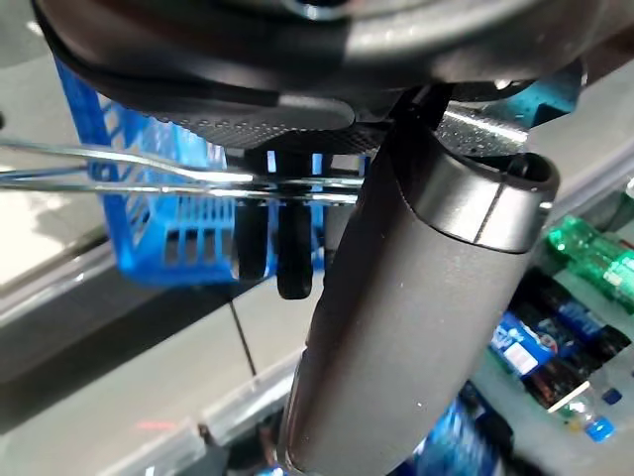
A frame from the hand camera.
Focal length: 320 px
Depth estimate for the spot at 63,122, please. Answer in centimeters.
59.9 centimeters
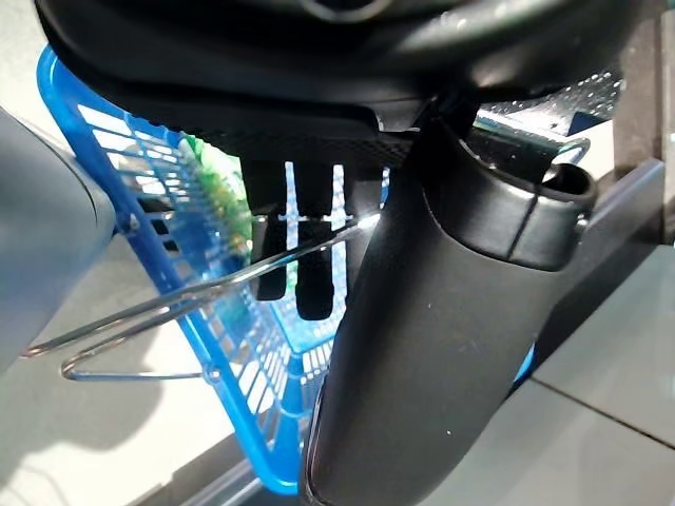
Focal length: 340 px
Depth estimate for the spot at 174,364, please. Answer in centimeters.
57.6 centimeters
